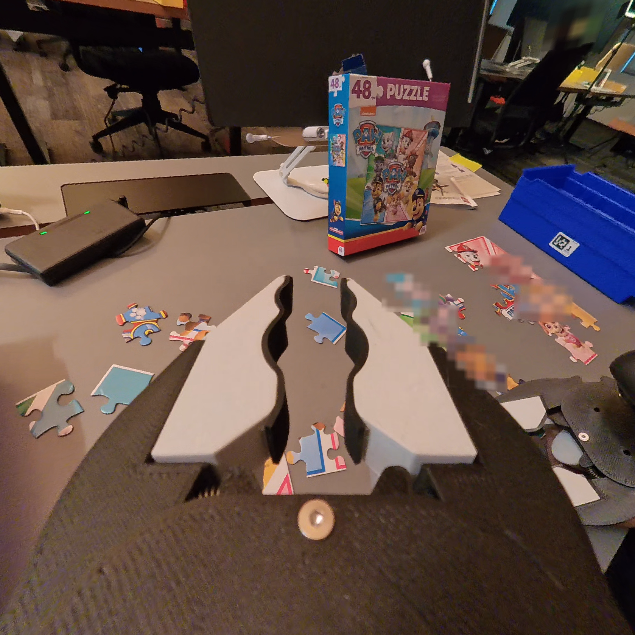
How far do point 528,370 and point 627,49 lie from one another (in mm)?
4750

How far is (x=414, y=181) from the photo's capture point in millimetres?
452

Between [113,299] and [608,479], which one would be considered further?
[113,299]

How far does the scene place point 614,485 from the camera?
0.674 feet

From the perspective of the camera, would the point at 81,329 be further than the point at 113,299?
No

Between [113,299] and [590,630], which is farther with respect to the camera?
[113,299]

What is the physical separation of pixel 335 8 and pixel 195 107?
281.3cm

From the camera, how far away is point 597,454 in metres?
0.214

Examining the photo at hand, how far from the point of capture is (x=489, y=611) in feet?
0.137

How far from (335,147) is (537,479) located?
407 mm

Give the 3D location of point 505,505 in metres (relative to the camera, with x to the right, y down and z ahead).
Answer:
(0.035, 0.034, 0.056)

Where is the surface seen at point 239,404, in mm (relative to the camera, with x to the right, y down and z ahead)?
(-19, 21, 75)

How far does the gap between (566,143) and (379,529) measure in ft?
18.153

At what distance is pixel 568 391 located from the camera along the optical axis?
241 mm

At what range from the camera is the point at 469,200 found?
2.148 feet

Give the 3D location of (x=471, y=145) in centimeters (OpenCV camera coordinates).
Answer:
(123.9, -139.3, 240.2)

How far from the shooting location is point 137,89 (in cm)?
166.0

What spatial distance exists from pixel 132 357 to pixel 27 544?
145 mm

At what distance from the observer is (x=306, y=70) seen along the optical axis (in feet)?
1.188

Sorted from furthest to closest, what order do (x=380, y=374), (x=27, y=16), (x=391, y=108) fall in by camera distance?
(x=27, y=16)
(x=391, y=108)
(x=380, y=374)

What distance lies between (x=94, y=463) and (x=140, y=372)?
258 mm

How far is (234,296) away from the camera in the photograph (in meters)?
0.372

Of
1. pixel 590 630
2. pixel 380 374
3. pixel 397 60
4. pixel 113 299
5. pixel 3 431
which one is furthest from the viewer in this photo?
pixel 397 60
